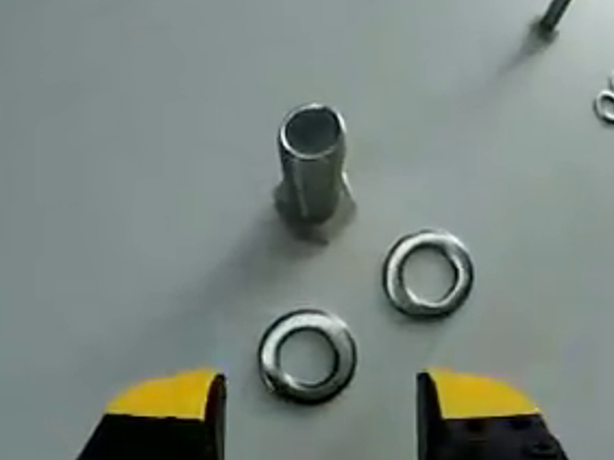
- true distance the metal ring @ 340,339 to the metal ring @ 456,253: 5.5 centimetres
